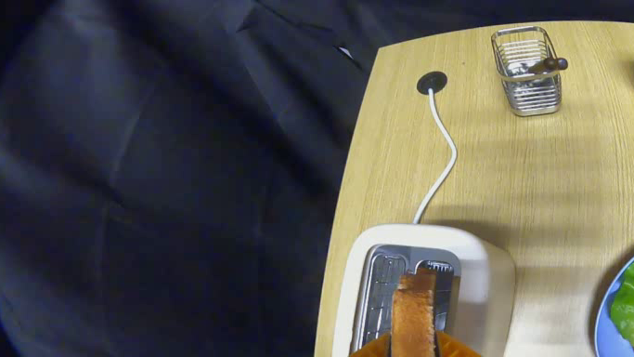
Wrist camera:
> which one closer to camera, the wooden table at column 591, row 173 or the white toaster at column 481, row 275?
the white toaster
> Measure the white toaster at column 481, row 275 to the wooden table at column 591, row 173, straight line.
around 24.6 cm
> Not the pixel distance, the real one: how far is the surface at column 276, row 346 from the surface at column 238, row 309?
around 15.6 cm
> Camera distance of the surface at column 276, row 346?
around 67.8 cm
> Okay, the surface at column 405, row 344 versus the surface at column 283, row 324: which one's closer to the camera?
the surface at column 405, row 344
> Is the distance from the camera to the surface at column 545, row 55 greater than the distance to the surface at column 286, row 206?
no
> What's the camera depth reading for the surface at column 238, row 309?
around 65.9 cm
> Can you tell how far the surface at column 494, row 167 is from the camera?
around 35.3 cm
